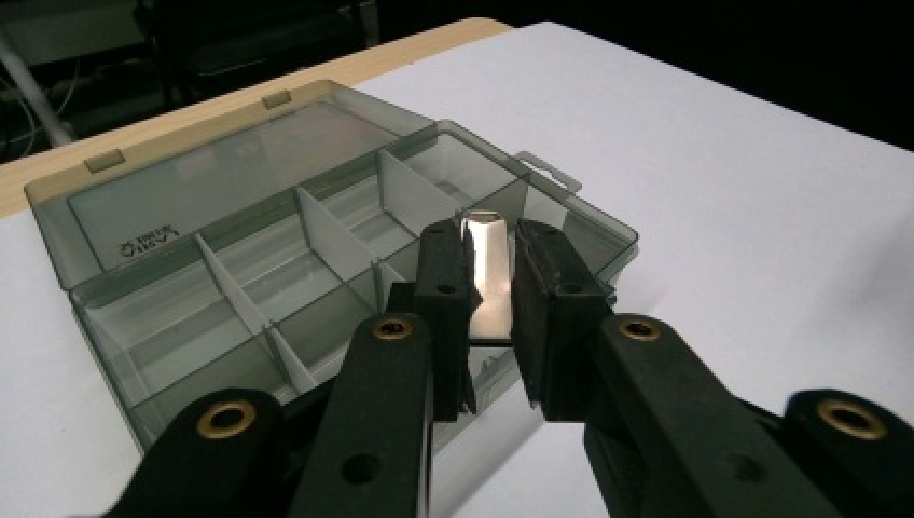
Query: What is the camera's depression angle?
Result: 46°
